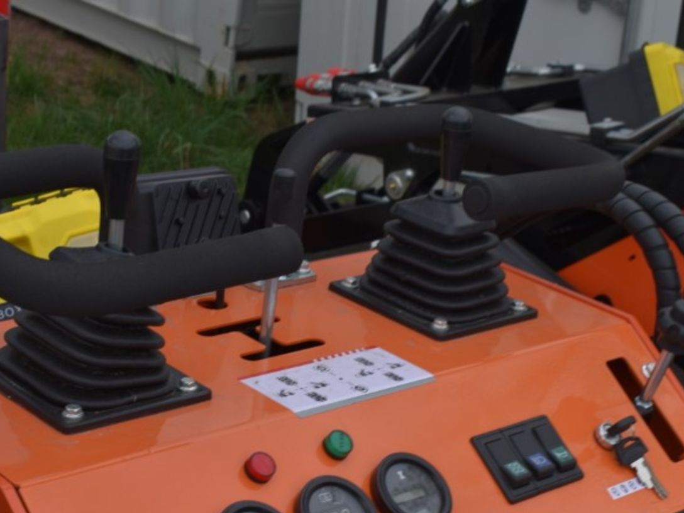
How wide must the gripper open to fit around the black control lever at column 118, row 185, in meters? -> 0.023 m
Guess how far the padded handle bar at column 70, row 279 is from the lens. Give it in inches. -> 57.7 in
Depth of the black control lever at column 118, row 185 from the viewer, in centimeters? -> 154.1 cm
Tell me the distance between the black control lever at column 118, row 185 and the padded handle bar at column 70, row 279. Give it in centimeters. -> 10.5 cm
